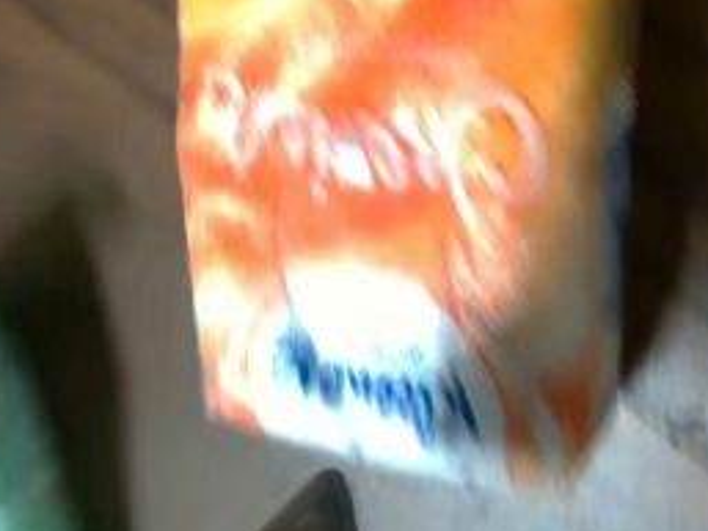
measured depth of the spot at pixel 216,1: 11cm
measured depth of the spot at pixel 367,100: 10cm
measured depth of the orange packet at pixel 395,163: 10cm
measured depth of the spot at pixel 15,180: 19cm
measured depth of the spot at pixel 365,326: 11cm
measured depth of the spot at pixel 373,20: 10cm
